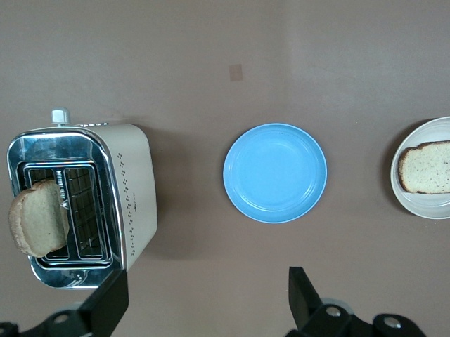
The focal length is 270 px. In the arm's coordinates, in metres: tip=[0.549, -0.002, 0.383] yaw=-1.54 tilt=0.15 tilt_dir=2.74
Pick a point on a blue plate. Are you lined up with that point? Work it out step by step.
Blue plate: at (275, 164)
Where the gripper would land: (234, 160)
Offset right in the image ≈ 0.082 m
Offset up in the image ≈ -0.012 m
Image right, in the arm's axes = (cos(yaw), sin(yaw)) = (cos(-1.54), sin(-1.54)) = (0.031, -1.000)
Image up, in the arm's axes = (-sin(yaw), cos(yaw)) = (1.000, 0.031)
Move = offset right × image right + offset up × image up = 0.082 × (0.031, -1.000) + (-0.012) × (1.000, 0.031) = (-0.009, -0.082) m
Goal = tip + move = (0.549, -0.002) + (-0.009, -0.082) = (0.540, -0.084) m
Distance to move = √((-0.009)² + (-0.082)²) = 0.082 m
Lined up (within 0.02 m)? 0.082 ≥ 0.02, so no
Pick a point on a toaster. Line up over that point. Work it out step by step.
Toaster: at (99, 161)
Where the gripper would land: (234, 160)
Offset right in the image ≈ -0.177 m
Offset up in the image ≈ 0.030 m
Image right, in the arm's axes = (cos(yaw), sin(yaw)) = (cos(-1.54), sin(-1.54)) = (0.031, -1.000)
Image up, in the arm's axes = (-sin(yaw), cos(yaw)) = (1.000, 0.031)
Move = offset right × image right + offset up × image up = -0.177 × (0.031, -1.000) + 0.030 × (1.000, 0.031) = (0.025, 0.178) m
Goal = tip + move = (0.549, -0.002) + (0.025, 0.178) = (0.574, 0.176) m
Distance to move = √(0.025² + 0.178²) = 0.180 m
Lined up to begin with (within 0.02 m)? 0.180 ≥ 0.02, so no
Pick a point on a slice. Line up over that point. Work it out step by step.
Slice: at (38, 219)
Where the gripper would land: (234, 160)
Offset right in the image ≈ -0.265 m
Offset up in the image ≈ -0.046 m
Image right, in the arm's axes = (cos(yaw), sin(yaw)) = (cos(-1.54), sin(-1.54)) = (0.031, -1.000)
Image up, in the arm's axes = (-sin(yaw), cos(yaw)) = (1.000, 0.031)
Move = offset right × image right + offset up × image up = -0.265 × (0.031, -1.000) + (-0.046) × (1.000, 0.031) = (-0.054, 0.264) m
Goal = tip + move = (0.549, -0.002) + (-0.054, 0.264) = (0.495, 0.262) m
Distance to move = √((-0.054)² + 0.264²) = 0.269 m
Lined up to begin with (within 0.02 m)? 0.269 ≥ 0.02, so no
